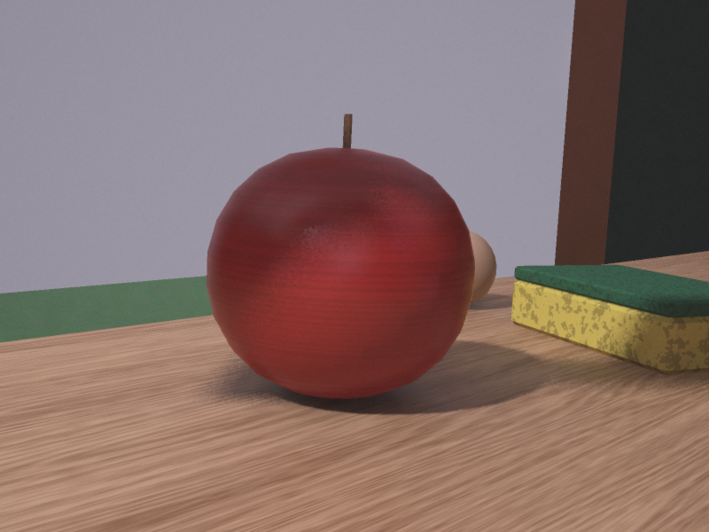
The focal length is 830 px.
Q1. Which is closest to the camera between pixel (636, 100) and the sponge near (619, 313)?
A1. the sponge near (619, 313)

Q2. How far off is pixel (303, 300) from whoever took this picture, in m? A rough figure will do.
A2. 0.21 meters

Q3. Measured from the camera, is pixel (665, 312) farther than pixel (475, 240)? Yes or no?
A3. no

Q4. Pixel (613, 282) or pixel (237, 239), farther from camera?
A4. pixel (613, 282)

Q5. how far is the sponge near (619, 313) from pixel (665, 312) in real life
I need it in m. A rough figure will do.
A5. 0.02 meters

